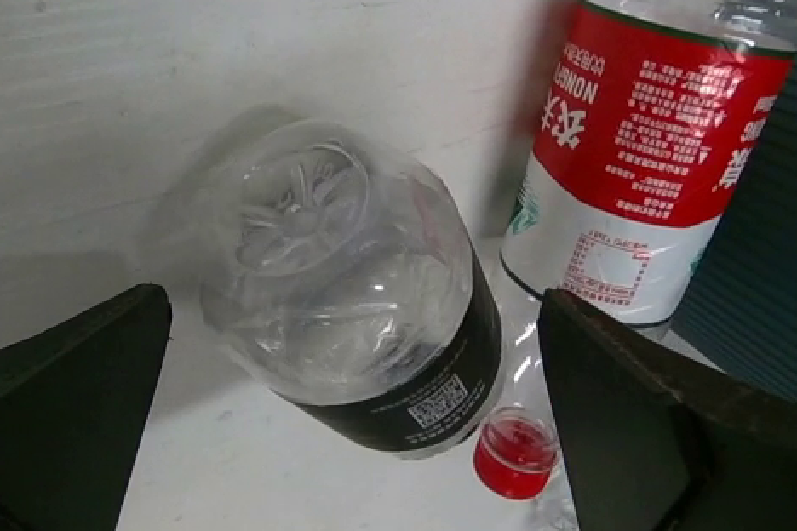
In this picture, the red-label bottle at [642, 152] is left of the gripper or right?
right
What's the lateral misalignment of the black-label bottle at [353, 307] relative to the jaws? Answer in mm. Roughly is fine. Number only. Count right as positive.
1
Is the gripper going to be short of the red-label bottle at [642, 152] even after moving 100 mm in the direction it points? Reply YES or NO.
NO
